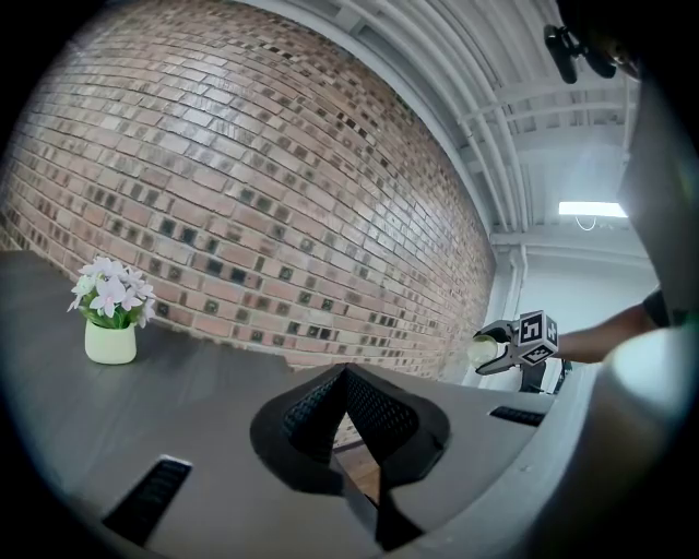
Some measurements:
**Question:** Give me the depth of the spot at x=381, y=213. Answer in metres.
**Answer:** 0.740 m or so.

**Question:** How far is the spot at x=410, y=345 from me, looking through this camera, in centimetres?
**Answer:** It's about 101.5 cm away.

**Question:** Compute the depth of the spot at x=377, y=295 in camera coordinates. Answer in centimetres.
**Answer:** 78.7 cm or so.

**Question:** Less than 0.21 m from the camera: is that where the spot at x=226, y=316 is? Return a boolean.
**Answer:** false

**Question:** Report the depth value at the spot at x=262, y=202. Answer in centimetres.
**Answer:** It's 47.0 cm away.

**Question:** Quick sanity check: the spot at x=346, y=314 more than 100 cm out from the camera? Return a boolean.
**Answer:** false

